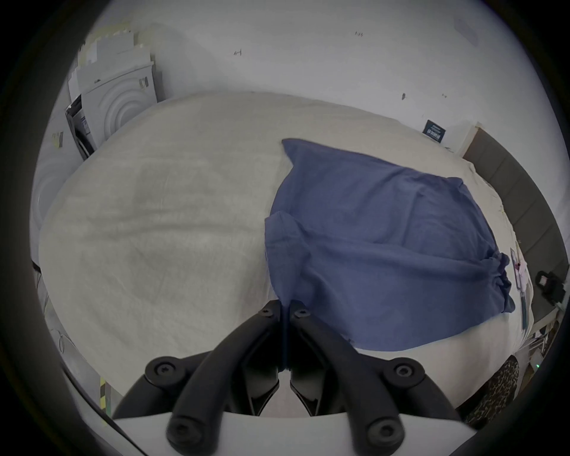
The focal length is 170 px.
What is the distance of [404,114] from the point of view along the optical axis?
692 millimetres

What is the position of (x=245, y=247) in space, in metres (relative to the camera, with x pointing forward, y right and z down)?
(0.183, -0.044, 0.021)

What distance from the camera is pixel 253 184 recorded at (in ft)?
0.791

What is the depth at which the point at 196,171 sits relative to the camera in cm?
25.2

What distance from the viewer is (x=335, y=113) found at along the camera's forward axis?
520 mm

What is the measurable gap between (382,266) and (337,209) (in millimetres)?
95

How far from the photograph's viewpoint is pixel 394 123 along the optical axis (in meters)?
0.654

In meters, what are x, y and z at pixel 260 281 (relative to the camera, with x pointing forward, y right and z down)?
(0.163, -0.025, 0.054)

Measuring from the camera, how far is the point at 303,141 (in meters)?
0.319

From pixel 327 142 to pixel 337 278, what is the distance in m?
0.302

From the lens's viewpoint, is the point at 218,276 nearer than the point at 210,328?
No

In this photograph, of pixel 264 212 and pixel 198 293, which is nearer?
pixel 198 293

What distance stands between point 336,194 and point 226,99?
706mm

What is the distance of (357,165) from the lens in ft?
0.978

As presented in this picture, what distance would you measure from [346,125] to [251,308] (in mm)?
549

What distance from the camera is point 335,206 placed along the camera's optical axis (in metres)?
0.226

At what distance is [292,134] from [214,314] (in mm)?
376

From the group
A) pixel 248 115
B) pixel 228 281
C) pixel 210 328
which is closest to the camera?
pixel 210 328

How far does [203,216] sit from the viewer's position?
20.2cm

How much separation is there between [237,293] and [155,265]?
107 mm

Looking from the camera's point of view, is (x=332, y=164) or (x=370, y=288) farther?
(x=332, y=164)

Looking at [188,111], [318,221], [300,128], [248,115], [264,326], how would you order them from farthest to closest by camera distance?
[188,111]
[248,115]
[300,128]
[318,221]
[264,326]

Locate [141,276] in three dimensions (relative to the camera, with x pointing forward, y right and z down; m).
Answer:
(0.146, -0.171, 0.056)
